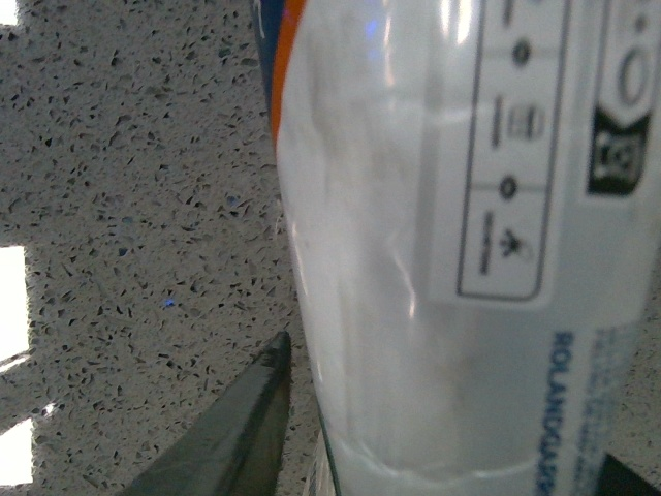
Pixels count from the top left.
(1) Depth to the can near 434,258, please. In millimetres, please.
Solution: 55 mm, roughly.
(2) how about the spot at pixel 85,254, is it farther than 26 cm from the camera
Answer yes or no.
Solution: no
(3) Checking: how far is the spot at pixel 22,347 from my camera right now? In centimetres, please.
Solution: Somewhere near 11.6 cm.
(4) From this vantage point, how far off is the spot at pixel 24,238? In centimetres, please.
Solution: 11.3 cm, roughly.
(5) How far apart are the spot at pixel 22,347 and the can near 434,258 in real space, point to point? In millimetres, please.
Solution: Approximately 121 mm.
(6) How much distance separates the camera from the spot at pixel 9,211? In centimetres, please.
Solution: Maybe 11.1 cm.
